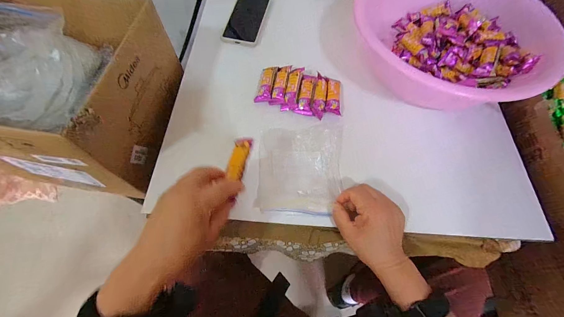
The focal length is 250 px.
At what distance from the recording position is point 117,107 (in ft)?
1.132

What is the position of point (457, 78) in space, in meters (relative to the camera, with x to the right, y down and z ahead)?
(0.325, -0.148, 0.459)

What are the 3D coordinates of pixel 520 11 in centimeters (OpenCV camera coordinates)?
(45.8, -28.3, 47.5)

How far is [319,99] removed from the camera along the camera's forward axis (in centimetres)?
44.5

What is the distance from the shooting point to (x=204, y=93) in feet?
1.490

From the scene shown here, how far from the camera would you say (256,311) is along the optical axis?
16.59 inches

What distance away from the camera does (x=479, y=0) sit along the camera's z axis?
1.701 feet

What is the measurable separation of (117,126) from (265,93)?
0.236m

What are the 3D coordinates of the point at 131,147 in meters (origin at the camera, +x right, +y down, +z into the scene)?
(-0.238, -0.017, 0.391)

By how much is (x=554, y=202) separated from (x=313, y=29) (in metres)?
0.529

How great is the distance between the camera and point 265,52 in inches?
19.85

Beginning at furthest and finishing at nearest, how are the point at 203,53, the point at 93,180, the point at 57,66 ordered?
the point at 203,53 > the point at 93,180 > the point at 57,66

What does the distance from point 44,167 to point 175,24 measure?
50.2 centimetres

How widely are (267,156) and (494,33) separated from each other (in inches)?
19.48

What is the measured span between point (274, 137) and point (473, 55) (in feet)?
1.291

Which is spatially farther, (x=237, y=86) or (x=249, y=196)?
(x=237, y=86)

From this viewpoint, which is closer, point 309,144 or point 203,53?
point 309,144

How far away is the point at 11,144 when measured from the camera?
1.041ft

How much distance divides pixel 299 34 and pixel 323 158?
0.954ft

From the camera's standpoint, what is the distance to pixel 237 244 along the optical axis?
15.14 inches

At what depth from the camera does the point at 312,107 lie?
1.433ft

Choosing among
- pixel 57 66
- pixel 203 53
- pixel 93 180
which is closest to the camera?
pixel 57 66

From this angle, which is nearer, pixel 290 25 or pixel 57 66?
pixel 57 66
